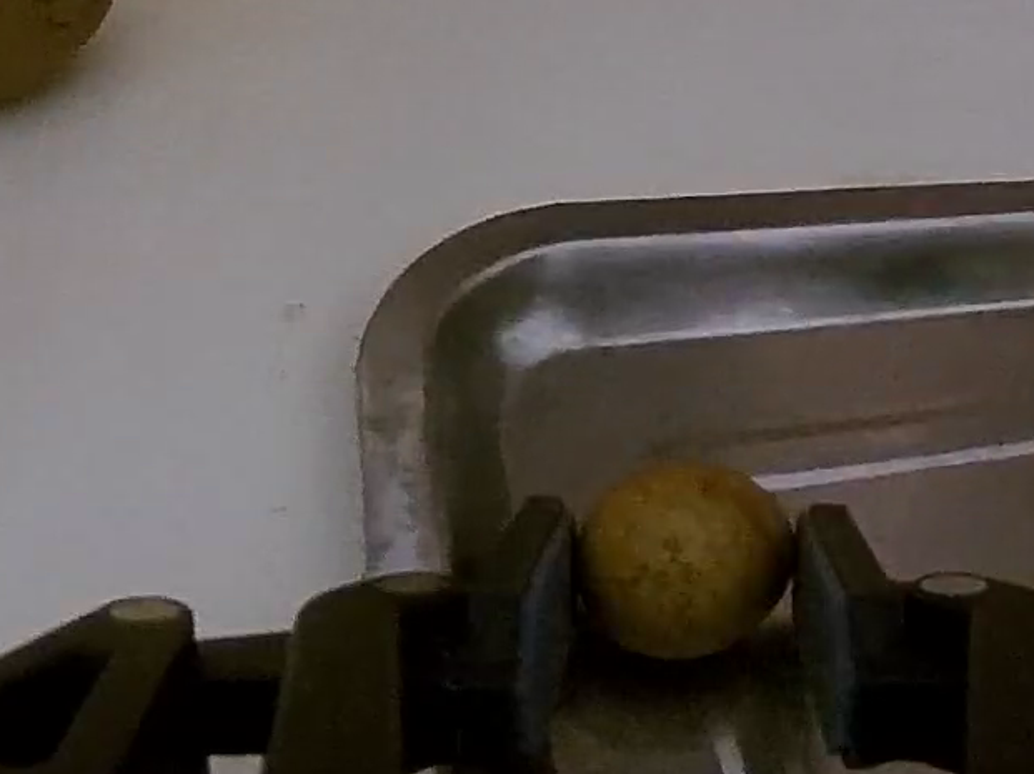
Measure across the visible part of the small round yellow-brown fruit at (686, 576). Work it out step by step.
True span ≈ 2.5 cm
Opposite edges: (686, 460), (686, 661)
Span in pixels = 661 − 460 = 201 px
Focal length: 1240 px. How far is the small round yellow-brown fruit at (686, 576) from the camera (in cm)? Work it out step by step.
Distance = focal length × true span / span in pixels = 1240 × 2.5 / 201 = 15.4 cm
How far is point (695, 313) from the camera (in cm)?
20.7
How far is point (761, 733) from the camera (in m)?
0.152
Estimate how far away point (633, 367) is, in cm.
19.9
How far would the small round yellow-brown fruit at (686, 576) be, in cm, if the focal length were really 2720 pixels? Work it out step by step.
Distance = focal length × true span / span in pixels = 2720 × 2.5 / 201 = 33.8 cm
